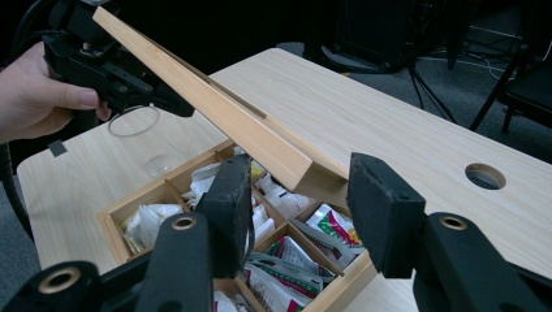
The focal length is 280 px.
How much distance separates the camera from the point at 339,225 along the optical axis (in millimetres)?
291

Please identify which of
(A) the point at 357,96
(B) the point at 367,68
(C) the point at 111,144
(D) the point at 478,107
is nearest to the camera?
(C) the point at 111,144

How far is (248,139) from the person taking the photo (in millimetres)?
99

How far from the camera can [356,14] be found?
5.503ft

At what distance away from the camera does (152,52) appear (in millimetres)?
165

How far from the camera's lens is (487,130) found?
1.368m

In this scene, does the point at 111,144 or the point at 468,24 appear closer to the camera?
the point at 111,144

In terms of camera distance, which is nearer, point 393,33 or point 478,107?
point 478,107

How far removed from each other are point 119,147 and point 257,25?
3.179 feet

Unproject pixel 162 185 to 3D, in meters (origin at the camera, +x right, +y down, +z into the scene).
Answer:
(-0.133, 0.035, 0.330)

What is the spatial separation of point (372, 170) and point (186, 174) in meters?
0.295

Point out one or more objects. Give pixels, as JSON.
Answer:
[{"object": "glass", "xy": [133, 120]}, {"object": "lid", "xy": [215, 107]}]

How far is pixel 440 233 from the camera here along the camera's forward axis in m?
0.062

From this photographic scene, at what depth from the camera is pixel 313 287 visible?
0.235 meters

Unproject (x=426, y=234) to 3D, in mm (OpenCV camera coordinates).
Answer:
(36, 19, 67)

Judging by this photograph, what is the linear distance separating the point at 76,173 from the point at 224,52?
0.869 m

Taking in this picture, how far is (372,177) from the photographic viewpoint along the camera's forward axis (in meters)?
0.082

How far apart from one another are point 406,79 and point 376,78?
0.574ft
